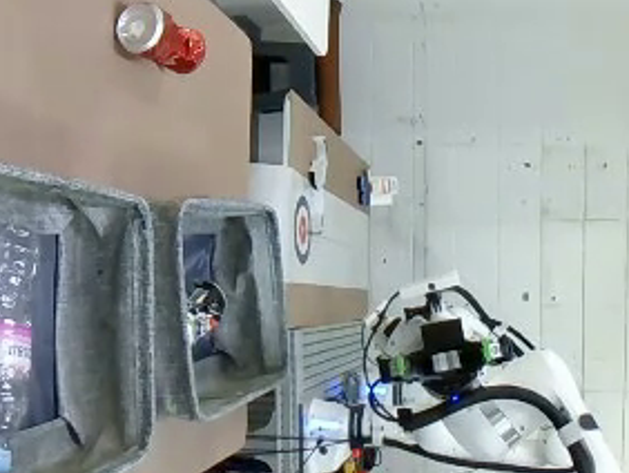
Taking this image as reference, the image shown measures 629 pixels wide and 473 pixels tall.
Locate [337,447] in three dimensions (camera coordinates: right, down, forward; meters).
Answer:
(0.061, 0.589, 2.219)

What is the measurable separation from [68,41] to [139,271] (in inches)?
8.41

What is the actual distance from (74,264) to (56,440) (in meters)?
0.150

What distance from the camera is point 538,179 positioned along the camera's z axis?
3567 millimetres

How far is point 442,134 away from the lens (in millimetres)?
3689

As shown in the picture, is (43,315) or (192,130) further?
(192,130)

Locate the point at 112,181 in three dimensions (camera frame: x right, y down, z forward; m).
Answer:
(-0.197, -0.055, 0.776)

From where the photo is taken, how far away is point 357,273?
2893 mm

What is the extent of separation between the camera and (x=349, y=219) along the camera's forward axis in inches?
108.18

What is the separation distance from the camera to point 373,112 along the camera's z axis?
3.780 metres

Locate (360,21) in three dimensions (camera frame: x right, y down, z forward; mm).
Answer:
(208, -1047, 3842)

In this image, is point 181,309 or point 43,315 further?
point 181,309

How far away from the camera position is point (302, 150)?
7.143 ft

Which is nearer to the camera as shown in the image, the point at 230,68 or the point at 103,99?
the point at 103,99

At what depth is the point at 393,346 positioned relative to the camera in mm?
974

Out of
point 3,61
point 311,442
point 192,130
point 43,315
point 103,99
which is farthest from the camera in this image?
point 311,442

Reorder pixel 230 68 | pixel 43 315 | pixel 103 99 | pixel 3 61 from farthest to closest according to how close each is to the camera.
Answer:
pixel 230 68
pixel 103 99
pixel 43 315
pixel 3 61

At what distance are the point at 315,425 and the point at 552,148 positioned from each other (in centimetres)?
204.2

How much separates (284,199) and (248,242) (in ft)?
3.305

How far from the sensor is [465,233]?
3.616m

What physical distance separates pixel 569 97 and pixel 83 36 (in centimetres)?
321.1

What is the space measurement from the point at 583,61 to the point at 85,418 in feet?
11.113

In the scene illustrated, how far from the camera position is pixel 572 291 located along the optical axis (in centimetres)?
348.0
